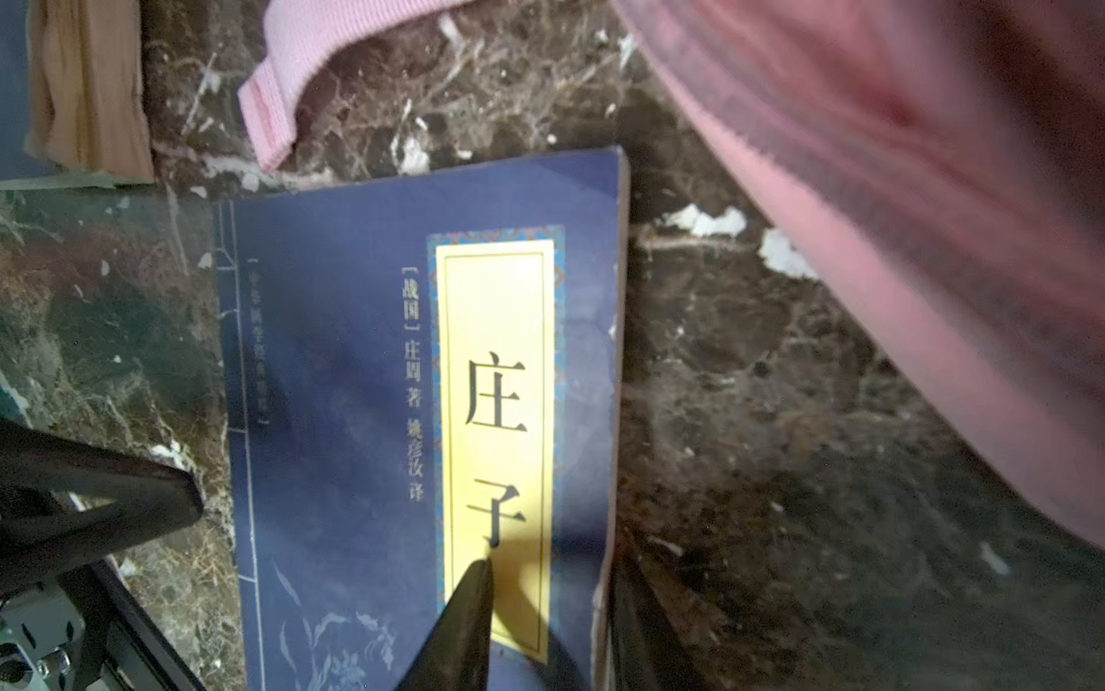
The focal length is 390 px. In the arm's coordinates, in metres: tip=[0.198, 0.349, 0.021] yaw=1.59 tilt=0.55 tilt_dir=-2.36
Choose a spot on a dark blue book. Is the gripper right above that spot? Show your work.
Dark blue book: at (423, 300)
Where the gripper would land: (544, 579)
Gap right in the image ≈ -0.029 m
Gap up in the image ≈ 0.064 m
Image right, in the arm's axes = (cos(yaw), sin(yaw)) = (cos(1.59), sin(1.59)) = (-0.019, 1.000)
Image up, in the arm's axes = (-sin(yaw), cos(yaw)) = (-1.000, -0.019)
Move = gap right × image right + gap up × image up = -0.029 × (-0.019, 1.000) + 0.064 × (-1.000, -0.019) = (-0.063, -0.030) m
New position = tip + move = (0.198, 0.349) + (-0.063, -0.030) = (0.135, 0.319) m
Length of the move = √((-0.063)² + (-0.030)²) = 0.070 m
Lined up (within 0.02 m)? 0.070 ≥ 0.02, so no
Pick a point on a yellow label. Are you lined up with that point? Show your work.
Yellow label: at (496, 298)
Where the gripper would land: (544, 579)
Gap right in the image ≈ -0.009 m
Gap up in the image ≈ 0.063 m
Image right, in the arm's axes = (cos(yaw), sin(yaw)) = (cos(1.59), sin(1.59)) = (-0.019, 1.000)
Image up, in the arm's axes = (-sin(yaw), cos(yaw)) = (-1.000, -0.019)
Move = gap right × image right + gap up × image up = -0.009 × (-0.019, 1.000) + 0.063 × (-1.000, -0.019) = (-0.063, -0.010) m
New position = tip + move = (0.198, 0.349) + (-0.063, -0.010) = (0.135, 0.339) m
Length of the move = √((-0.063)² + (-0.010)²) = 0.064 m
Lined up (within 0.02 m)? 0.064 ≥ 0.02, so no
